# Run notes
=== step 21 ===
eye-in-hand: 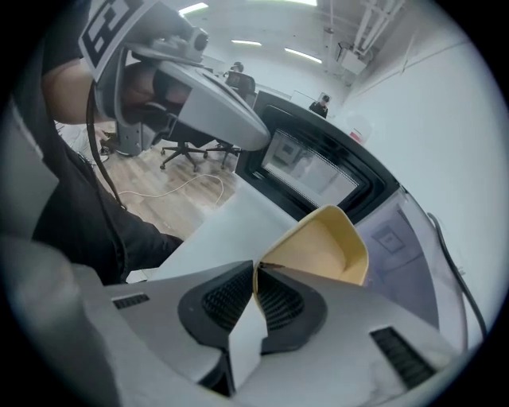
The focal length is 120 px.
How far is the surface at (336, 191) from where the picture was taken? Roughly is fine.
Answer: About 25 centimeters.
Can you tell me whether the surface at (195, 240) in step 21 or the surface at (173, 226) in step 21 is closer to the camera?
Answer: The nearer one is the surface at (195, 240) in step 21.
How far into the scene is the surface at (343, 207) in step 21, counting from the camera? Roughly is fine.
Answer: Roughly 25 centimeters.
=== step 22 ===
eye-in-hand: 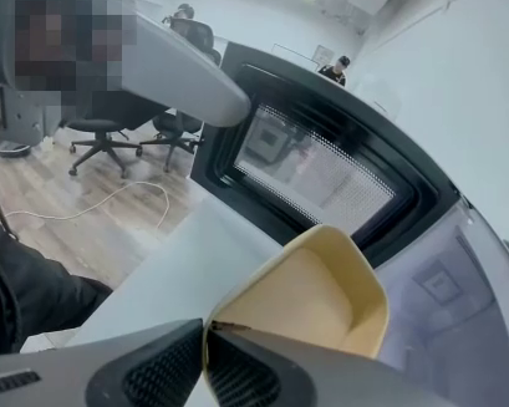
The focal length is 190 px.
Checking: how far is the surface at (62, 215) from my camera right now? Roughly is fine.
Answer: Maybe 85 centimeters.
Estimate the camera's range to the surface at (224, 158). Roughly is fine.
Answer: Approximately 33 centimeters.
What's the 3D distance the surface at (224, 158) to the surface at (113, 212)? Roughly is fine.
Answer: Just about 117 centimeters.
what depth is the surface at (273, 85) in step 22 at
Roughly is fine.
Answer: Around 23 centimeters.
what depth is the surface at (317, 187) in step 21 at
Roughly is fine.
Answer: Roughly 28 centimeters.
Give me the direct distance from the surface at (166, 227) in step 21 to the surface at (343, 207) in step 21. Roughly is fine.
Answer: It's about 128 centimeters.
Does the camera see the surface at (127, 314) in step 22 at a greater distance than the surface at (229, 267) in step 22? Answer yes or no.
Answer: no
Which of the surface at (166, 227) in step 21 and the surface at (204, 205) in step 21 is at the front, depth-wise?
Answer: Going with the surface at (166, 227) in step 21.
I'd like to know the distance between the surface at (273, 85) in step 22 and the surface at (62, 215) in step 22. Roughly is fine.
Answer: ~146 centimeters
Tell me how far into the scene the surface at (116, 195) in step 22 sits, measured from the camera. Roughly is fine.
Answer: About 114 centimeters.
